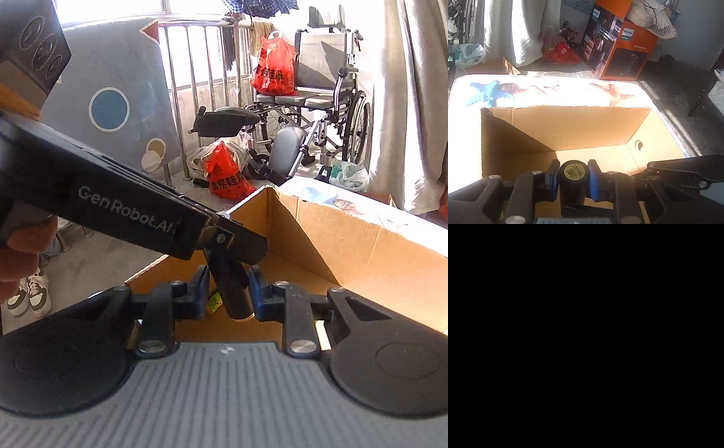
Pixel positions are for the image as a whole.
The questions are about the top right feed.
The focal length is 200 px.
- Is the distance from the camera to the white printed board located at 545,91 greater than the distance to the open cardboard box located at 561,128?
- Yes
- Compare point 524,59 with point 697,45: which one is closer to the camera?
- Point 524,59
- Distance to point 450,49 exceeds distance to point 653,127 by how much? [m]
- 0.531 metres
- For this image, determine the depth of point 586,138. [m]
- 0.374 metres
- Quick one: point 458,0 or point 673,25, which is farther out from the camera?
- Point 673,25
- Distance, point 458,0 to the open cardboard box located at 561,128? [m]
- 1.249 metres
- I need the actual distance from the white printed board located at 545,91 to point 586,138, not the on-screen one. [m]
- 0.188 metres
